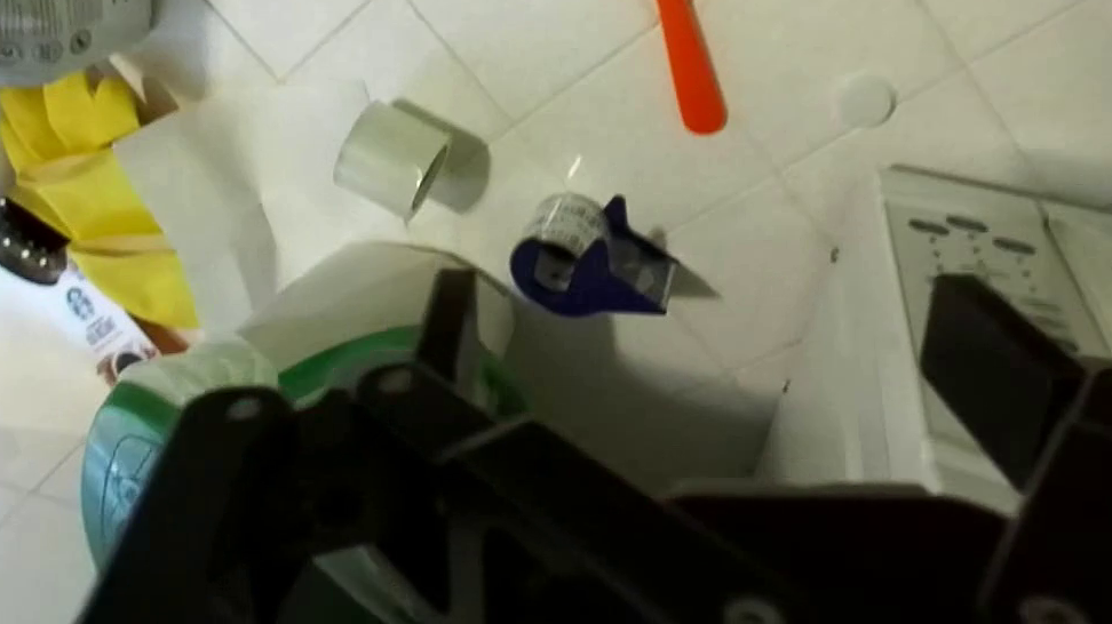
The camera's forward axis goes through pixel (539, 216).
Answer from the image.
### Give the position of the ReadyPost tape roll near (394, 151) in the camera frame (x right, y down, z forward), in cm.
-8.3, -3.7, 47.5

